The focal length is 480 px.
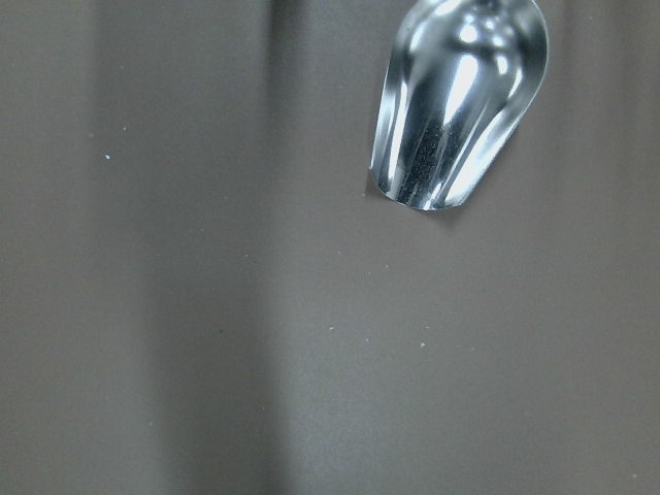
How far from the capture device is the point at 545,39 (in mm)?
294

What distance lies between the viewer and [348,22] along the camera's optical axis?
1.087 ft

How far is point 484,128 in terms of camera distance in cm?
31.5

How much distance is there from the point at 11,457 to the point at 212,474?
14.8 cm

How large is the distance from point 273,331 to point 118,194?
14.7cm

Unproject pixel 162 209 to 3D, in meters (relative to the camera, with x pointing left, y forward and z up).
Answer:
(0.120, 0.338, 0.026)

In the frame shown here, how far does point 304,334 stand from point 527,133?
0.702 ft

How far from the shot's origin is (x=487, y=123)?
315 mm

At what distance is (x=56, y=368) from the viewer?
1.129 ft

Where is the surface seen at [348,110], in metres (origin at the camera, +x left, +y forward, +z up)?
(-0.012, 0.335, 0.095)

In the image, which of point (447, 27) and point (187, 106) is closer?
point (447, 27)

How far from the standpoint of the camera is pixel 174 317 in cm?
34.3

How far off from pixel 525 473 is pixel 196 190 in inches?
12.54

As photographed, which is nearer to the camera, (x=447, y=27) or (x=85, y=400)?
(x=447, y=27)

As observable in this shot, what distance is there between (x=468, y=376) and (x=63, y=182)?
1.056 ft

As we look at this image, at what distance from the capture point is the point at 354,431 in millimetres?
350

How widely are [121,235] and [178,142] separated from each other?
3.06 inches

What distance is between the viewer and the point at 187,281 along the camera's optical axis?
342mm

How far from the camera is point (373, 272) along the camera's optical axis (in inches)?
13.50

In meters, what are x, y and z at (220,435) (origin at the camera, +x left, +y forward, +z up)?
(0.081, 0.349, -0.139)
